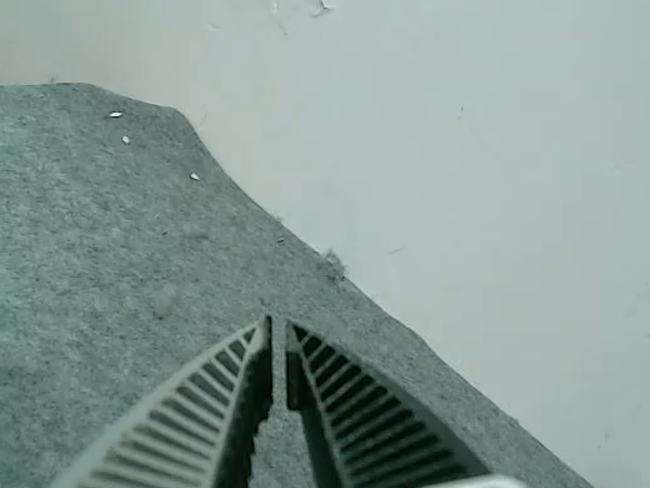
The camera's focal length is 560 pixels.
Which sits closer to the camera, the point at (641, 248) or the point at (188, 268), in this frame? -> The point at (188, 268)
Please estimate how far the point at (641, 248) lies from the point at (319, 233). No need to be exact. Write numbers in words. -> Twenty-eight centimetres
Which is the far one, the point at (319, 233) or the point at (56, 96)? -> The point at (319, 233)
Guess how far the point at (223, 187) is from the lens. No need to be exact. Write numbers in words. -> Forty-eight centimetres
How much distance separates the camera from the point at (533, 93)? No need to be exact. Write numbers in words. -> Forty-four centimetres
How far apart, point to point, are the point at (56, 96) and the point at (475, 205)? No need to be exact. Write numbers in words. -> Thirty-five centimetres
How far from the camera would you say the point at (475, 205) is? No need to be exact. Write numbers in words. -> Forty-eight centimetres
